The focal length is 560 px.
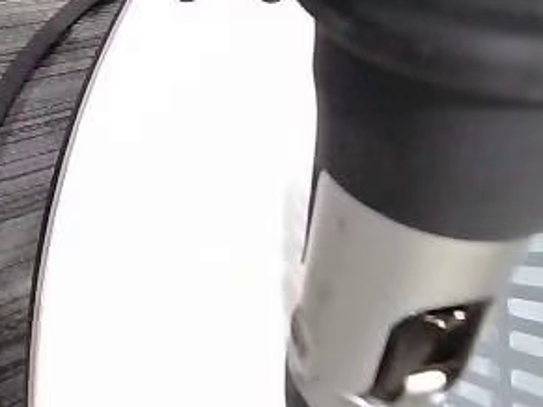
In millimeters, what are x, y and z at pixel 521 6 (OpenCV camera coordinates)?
(23, -18, 51)

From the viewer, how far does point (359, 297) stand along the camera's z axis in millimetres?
95

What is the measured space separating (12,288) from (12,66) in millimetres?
233

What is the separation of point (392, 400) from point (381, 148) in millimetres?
49

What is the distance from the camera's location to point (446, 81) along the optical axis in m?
0.060

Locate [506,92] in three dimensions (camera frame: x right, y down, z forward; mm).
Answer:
(25, -12, 60)

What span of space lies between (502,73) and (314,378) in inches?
2.92

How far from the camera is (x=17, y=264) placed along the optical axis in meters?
0.595

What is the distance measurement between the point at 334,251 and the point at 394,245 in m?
0.013

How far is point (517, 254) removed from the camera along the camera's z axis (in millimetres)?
80

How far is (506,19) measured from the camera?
52 mm

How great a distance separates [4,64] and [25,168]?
115 mm

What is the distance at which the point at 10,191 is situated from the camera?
585 millimetres

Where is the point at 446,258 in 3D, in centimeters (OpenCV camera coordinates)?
(2.4, 0.7, 8.2)

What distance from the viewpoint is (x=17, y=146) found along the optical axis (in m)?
0.584

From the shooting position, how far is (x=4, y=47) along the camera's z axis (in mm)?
578

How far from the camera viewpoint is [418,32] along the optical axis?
0.057 m
